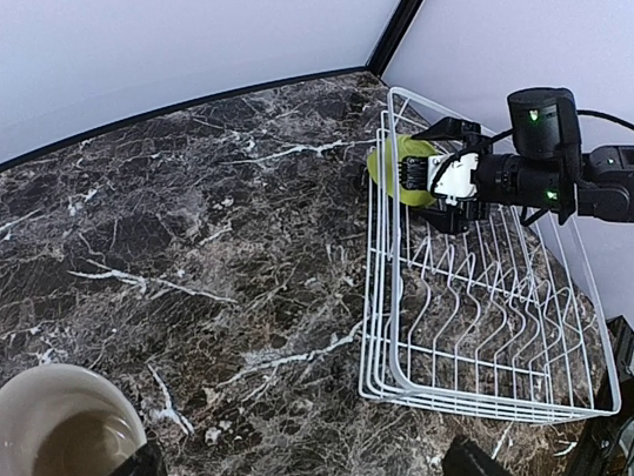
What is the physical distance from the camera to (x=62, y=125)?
1.385ft

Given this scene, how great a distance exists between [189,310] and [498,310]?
0.394 metres

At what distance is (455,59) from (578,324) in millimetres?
530

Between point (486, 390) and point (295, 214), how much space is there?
31.1 cm

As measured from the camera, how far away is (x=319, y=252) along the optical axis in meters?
0.459

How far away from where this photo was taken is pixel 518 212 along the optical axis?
667 millimetres

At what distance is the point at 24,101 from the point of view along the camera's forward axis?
1.167 feet

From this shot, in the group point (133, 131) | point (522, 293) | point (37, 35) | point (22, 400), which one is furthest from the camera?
point (522, 293)

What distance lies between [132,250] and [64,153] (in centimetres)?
16.8

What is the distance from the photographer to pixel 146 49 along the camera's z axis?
1.425 feet

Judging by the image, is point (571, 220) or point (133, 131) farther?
point (571, 220)

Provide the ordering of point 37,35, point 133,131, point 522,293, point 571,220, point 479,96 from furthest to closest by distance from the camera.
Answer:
point 479,96 → point 571,220 → point 522,293 → point 133,131 → point 37,35

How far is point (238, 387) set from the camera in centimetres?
33.9

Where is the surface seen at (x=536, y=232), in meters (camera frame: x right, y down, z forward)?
(0.395, -0.013, 0.653)

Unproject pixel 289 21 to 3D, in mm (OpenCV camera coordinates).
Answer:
(-39, -337, 567)

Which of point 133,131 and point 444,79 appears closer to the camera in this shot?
point 133,131

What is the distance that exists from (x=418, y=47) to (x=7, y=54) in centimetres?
71.9

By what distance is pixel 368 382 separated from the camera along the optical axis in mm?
378

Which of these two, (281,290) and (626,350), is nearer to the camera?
(281,290)

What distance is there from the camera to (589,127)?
56.2cm

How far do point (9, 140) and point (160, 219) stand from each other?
22.3 cm

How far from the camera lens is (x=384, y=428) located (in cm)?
36.1

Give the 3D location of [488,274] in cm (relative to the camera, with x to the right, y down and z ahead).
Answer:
(24.5, 5.0, 54.0)
